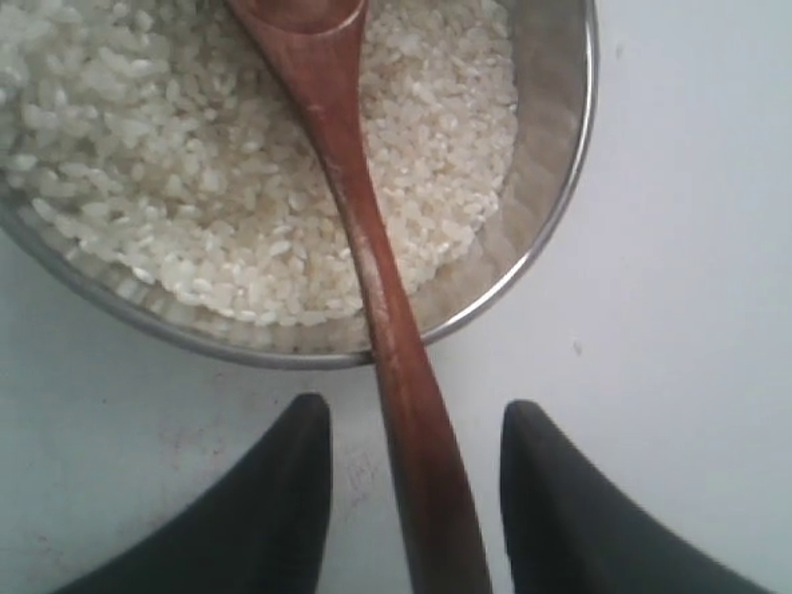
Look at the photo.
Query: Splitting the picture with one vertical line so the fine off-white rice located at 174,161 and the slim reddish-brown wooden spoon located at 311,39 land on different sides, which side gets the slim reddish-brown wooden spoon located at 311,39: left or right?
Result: Right.
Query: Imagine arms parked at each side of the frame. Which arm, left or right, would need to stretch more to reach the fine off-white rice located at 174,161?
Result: Right.
